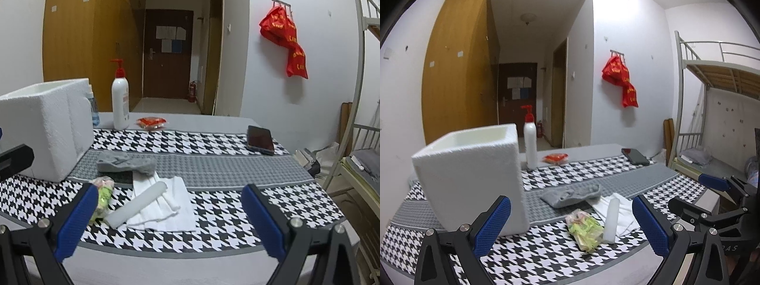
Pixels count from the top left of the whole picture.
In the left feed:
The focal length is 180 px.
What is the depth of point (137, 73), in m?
3.415
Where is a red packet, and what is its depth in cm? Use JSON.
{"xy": [151, 122], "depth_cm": 50.4}
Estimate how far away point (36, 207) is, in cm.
21.2
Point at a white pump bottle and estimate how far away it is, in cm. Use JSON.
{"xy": [120, 101], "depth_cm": 46.7}
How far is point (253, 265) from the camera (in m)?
0.154
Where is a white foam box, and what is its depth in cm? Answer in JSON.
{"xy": [43, 128], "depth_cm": 22.8}
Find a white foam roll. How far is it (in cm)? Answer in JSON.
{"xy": [137, 205], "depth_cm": 24.0}
